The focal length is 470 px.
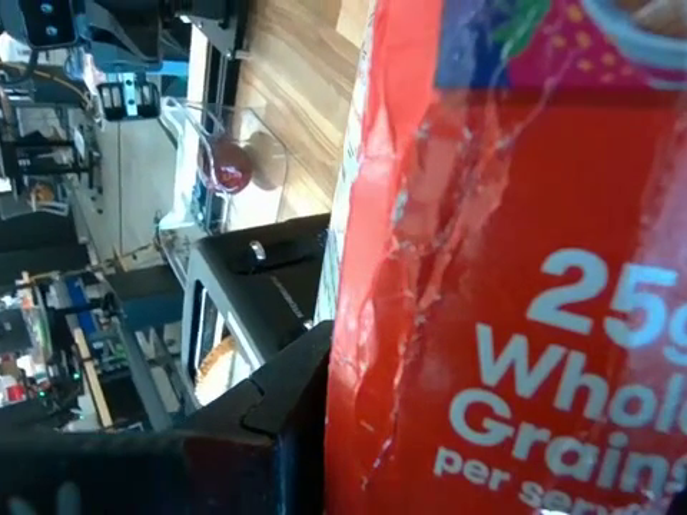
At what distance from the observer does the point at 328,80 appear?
511 mm

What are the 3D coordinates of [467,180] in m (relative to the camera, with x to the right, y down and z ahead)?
(0.014, -0.008, 0.050)

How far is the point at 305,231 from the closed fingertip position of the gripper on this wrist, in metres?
0.383

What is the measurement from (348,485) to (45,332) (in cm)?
486.2

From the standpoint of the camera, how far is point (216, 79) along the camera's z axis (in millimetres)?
714

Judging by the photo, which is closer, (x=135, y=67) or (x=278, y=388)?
(x=278, y=388)

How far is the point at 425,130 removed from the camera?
0.170ft

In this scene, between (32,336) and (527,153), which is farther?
(32,336)

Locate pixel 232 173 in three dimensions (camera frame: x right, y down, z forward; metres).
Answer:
(-0.153, -0.117, 0.663)

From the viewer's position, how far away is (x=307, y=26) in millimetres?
526

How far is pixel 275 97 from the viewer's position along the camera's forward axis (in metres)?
0.612

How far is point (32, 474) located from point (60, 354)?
4.834 metres

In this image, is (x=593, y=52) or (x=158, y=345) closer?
(x=593, y=52)

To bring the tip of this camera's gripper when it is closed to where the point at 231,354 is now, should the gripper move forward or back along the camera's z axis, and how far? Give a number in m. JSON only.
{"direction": "forward", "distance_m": 0.334}

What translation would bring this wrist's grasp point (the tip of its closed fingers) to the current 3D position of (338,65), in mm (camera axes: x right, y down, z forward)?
(-23, -223, 384)

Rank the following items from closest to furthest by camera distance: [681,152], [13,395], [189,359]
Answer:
[681,152] → [189,359] → [13,395]

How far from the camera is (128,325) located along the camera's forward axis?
4.046 meters

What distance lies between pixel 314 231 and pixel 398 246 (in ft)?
1.421

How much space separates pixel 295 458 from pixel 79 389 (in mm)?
4518

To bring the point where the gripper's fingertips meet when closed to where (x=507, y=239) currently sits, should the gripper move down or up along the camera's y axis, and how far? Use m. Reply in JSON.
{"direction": "up", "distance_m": 0.022}

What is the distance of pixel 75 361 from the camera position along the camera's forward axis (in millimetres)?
4178

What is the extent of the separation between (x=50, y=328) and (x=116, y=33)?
4.501 m

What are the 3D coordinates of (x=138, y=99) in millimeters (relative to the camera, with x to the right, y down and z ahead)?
(-211, -163, 496)

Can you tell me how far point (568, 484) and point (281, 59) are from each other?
1.996 feet

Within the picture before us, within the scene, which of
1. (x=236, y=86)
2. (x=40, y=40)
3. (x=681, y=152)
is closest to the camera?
(x=681, y=152)

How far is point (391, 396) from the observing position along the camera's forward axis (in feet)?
0.184

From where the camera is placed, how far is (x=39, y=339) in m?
4.156
